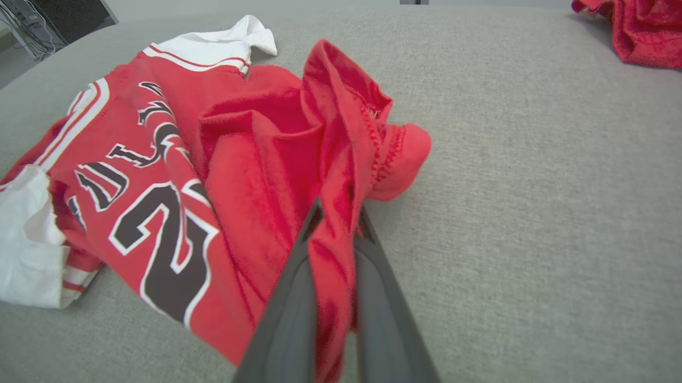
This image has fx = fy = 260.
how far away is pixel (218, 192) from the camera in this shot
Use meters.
0.109m
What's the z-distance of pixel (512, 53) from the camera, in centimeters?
21.6cm
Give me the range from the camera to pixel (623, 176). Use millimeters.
137mm
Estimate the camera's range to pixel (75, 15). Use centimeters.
150.5cm
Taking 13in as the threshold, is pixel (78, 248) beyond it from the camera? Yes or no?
no
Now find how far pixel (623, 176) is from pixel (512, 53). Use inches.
5.3in
